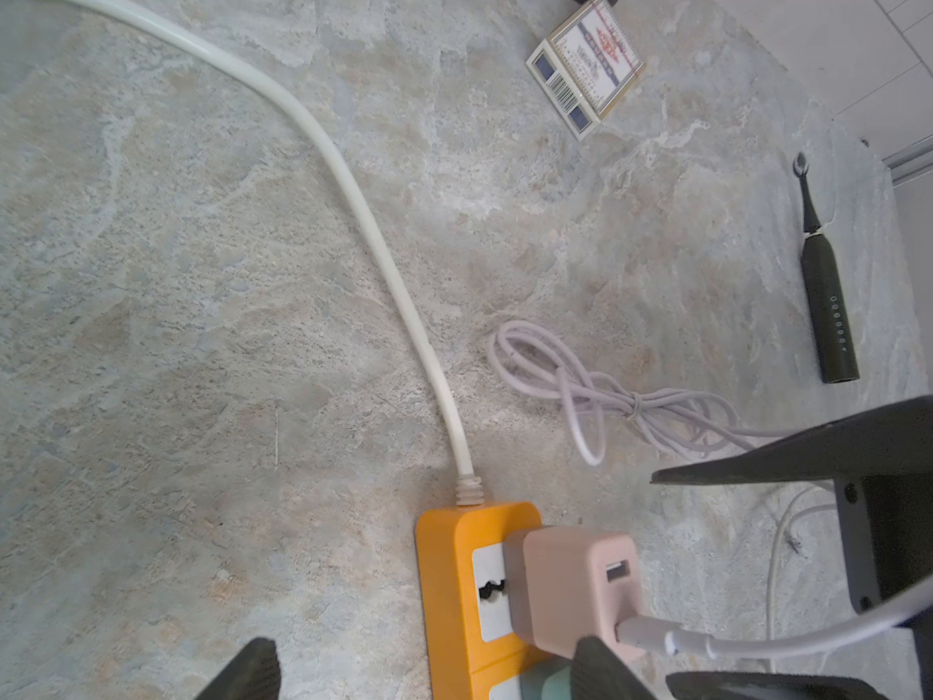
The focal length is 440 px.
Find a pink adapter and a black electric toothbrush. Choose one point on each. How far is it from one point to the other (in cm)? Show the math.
Pink adapter: pixel (574, 589), depth ≈ 16.3 cm
Black electric toothbrush: pixel (828, 291), depth ≈ 40.7 cm
Offset across the image ≈ 35.2 cm
Depth offset = 40.7 - 16.3 = 24.4 cm
Straight-line distance = √(offset across the image² + depth offset²) = √(35.2² + 24.4²) = 42.8 cm
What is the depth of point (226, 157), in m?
0.183
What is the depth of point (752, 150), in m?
0.420
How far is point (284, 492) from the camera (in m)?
0.173
